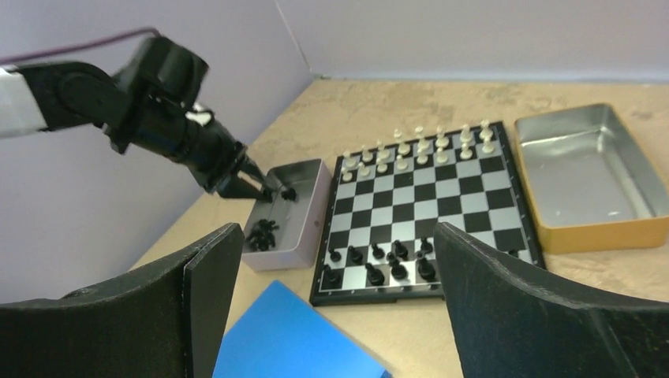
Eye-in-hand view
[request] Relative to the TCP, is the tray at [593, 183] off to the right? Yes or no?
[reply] yes
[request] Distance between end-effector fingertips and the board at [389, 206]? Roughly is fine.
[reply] 36 cm
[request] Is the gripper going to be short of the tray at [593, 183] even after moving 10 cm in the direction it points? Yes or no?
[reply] yes
